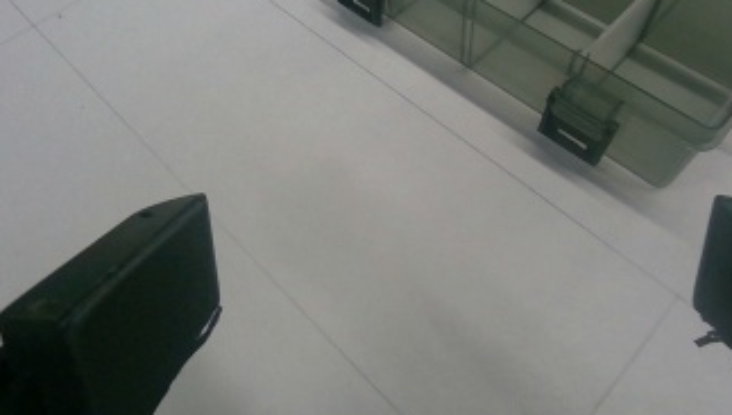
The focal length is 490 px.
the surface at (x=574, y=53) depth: 6.4in.
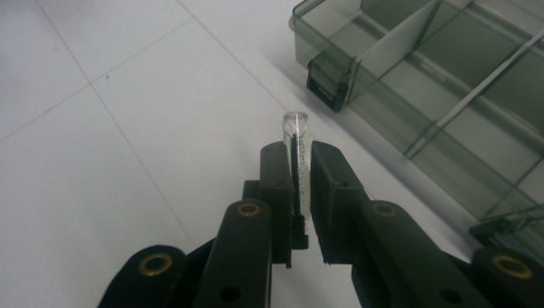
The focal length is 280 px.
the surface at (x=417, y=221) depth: 5.8in.
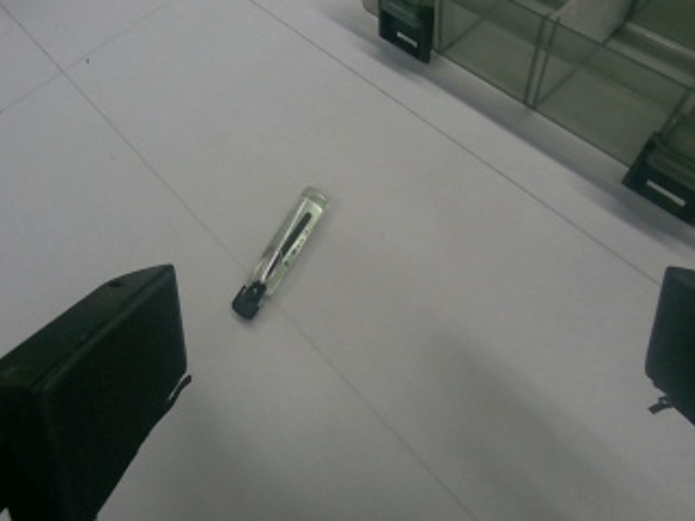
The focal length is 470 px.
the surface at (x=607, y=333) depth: 5.6in.
